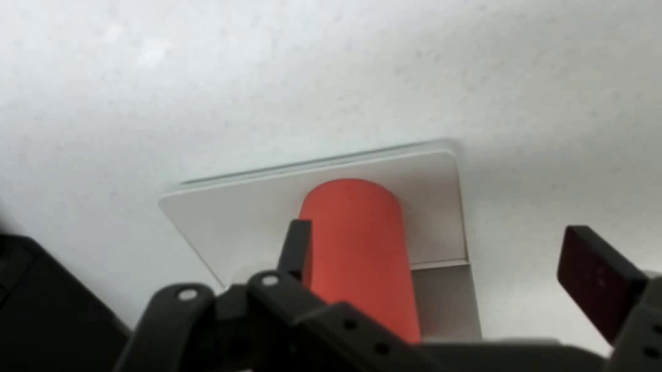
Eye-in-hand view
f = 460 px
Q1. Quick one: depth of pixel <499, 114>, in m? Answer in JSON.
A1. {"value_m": 0.243}

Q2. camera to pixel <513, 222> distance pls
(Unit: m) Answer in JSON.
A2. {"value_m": 0.298}

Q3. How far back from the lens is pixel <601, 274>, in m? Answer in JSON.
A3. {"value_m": 0.130}

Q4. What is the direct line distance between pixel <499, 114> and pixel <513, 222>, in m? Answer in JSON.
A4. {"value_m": 0.087}

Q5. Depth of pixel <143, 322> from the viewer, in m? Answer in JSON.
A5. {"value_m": 0.100}

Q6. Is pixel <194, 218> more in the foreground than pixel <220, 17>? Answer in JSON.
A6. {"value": false}

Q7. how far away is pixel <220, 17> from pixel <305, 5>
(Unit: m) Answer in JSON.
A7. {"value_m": 0.042}

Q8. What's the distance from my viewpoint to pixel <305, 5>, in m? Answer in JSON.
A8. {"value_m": 0.215}

